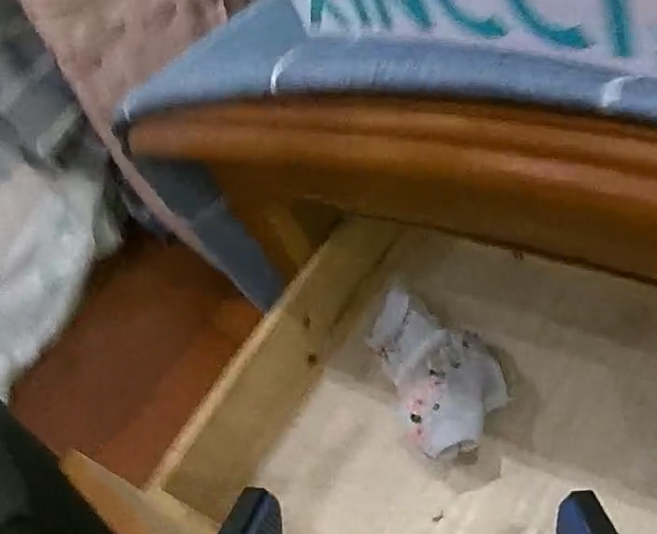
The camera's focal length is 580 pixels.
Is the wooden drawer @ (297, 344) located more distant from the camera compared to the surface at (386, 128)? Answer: yes
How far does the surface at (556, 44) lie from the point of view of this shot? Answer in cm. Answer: I'd estimate 16.4 centimetres.
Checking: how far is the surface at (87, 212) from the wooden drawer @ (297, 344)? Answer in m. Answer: Somewhere around 0.886 metres.
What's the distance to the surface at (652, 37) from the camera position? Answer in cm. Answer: Looks like 13.3 centimetres.
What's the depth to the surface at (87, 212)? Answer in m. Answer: Looks like 1.124 metres.
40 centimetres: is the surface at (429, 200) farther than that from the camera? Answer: no
